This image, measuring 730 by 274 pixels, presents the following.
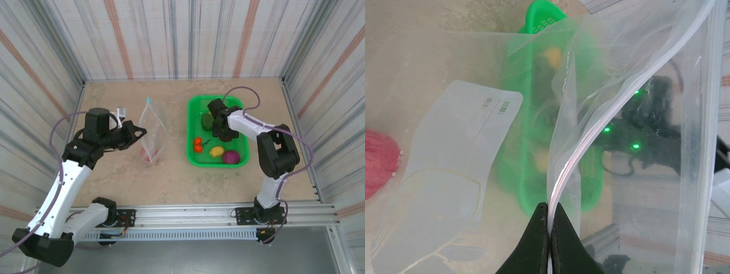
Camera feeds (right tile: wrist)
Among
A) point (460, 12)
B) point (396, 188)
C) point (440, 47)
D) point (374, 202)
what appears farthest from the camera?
point (460, 12)

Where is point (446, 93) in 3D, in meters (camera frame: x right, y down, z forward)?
(-0.150, -0.065, 0.336)

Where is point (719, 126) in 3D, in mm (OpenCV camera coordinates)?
(526, -28, 664)

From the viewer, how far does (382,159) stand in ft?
0.849

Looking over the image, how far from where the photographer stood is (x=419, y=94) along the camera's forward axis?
0.304 m

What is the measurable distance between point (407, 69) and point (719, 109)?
0.804 metres

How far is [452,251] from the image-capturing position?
1.116 feet

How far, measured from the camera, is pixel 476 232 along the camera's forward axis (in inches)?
14.34

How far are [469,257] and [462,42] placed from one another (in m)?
0.347

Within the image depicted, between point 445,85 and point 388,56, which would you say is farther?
point 445,85

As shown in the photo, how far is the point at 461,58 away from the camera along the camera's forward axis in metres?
0.358

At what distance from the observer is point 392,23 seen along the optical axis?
285 millimetres

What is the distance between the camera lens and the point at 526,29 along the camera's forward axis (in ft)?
1.136

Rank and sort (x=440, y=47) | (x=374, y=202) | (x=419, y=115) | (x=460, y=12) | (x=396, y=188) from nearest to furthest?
(x=374, y=202) < (x=396, y=188) < (x=419, y=115) < (x=440, y=47) < (x=460, y=12)

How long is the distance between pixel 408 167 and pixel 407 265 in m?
0.132

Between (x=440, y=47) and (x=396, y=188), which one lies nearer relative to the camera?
(x=396, y=188)

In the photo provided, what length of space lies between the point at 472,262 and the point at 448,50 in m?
0.337

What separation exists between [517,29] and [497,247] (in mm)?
426

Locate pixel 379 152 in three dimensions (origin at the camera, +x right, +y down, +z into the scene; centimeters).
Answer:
(-19.3, 2.0, 25.6)

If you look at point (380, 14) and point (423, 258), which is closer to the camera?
point (380, 14)

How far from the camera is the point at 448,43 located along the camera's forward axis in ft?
1.122

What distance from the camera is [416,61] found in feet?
0.999

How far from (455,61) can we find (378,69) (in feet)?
0.353
